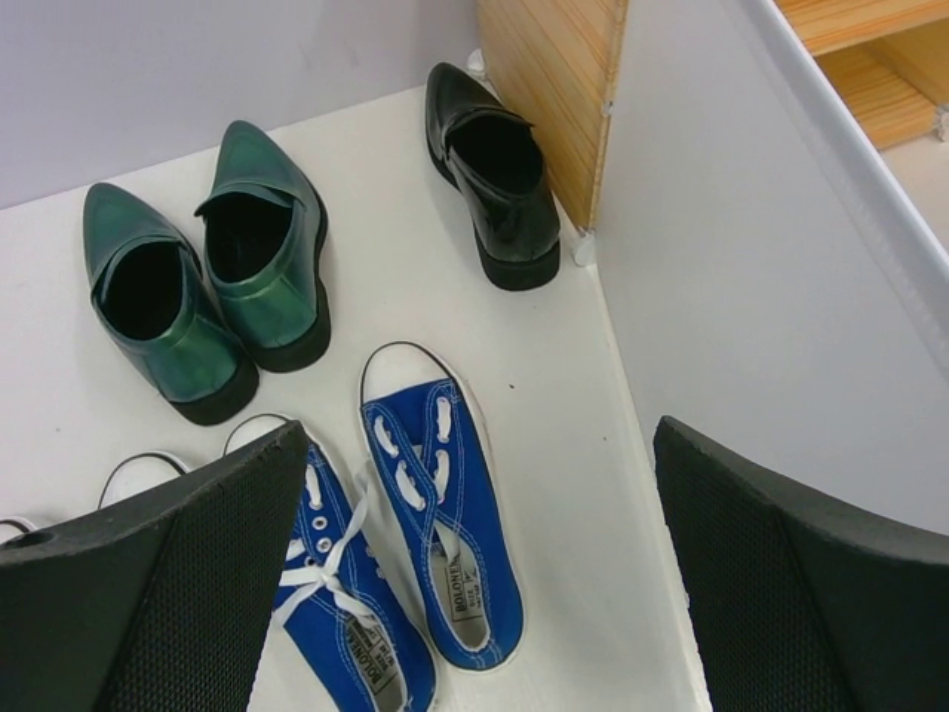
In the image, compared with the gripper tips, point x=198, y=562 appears lower.
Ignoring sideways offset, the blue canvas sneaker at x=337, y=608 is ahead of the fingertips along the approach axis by 0.030 m.
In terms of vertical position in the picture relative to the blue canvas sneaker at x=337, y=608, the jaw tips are further up.
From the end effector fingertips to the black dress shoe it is 0.433 m.
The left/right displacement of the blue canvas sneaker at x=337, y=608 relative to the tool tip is 0.090 m left.
